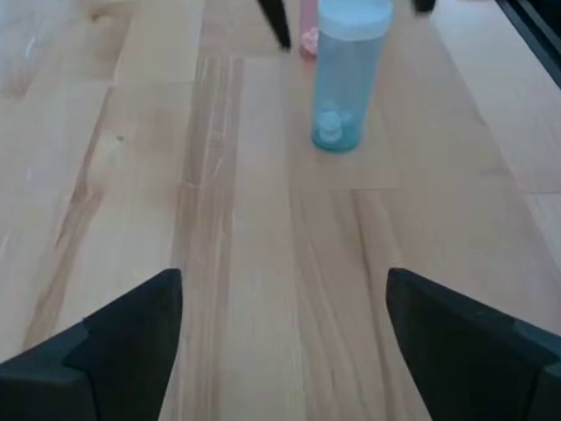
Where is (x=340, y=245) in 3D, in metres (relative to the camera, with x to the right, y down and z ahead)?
(0.022, 0.013, 0.156)

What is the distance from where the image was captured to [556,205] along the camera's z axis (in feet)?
0.554

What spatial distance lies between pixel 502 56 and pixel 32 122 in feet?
0.828

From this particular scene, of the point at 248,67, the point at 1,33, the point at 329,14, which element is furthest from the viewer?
the point at 1,33

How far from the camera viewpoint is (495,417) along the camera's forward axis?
6.9 cm

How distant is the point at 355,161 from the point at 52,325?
13.6 cm

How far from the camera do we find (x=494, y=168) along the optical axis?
7.12 inches

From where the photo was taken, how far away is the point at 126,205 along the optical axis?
16.8 cm

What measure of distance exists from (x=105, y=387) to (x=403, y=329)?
0.223ft

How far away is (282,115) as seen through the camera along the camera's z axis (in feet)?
0.663

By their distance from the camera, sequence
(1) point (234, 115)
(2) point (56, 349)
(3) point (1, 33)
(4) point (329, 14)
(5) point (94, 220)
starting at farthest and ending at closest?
(3) point (1, 33) > (1) point (234, 115) > (5) point (94, 220) > (4) point (329, 14) > (2) point (56, 349)

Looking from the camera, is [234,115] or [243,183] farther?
[234,115]

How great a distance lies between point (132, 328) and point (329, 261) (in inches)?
3.64

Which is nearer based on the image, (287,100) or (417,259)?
(417,259)

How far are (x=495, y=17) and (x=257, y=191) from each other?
19.6cm

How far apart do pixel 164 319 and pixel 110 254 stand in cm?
7.6

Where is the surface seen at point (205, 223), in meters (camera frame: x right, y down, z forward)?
(-0.030, 0.005, 0.162)

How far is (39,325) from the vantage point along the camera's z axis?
0.442 ft

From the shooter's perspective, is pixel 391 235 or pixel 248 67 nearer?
pixel 391 235

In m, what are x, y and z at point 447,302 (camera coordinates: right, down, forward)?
(0.034, 0.019, 0.085)

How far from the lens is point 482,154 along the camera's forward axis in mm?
186

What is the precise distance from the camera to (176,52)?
0.237 m

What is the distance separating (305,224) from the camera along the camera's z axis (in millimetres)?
162
